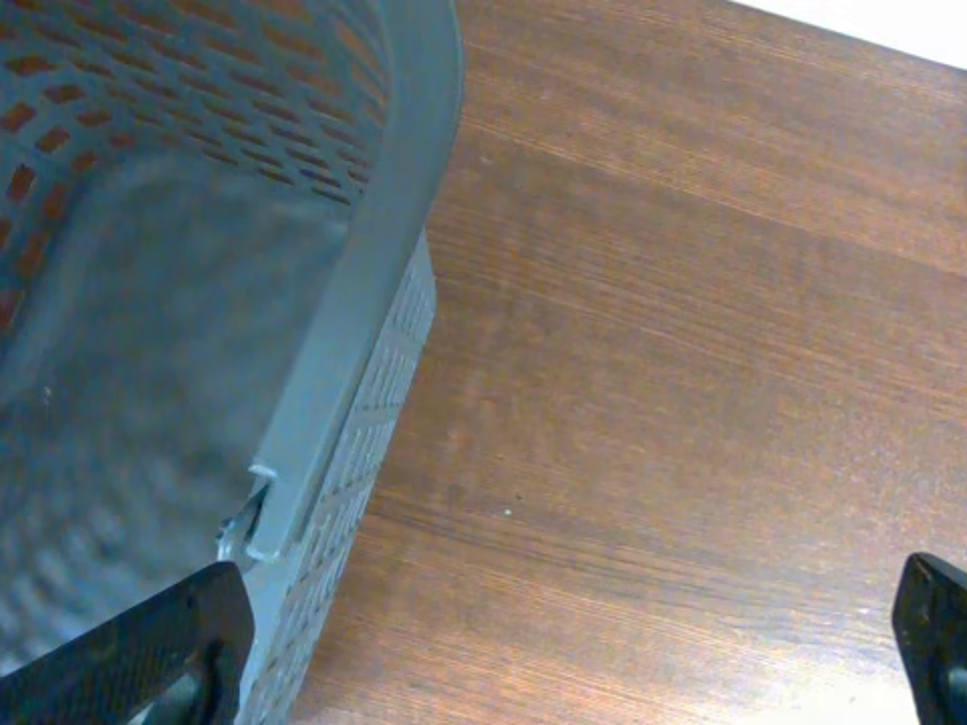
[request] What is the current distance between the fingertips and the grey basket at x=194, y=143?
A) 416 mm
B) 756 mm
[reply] A
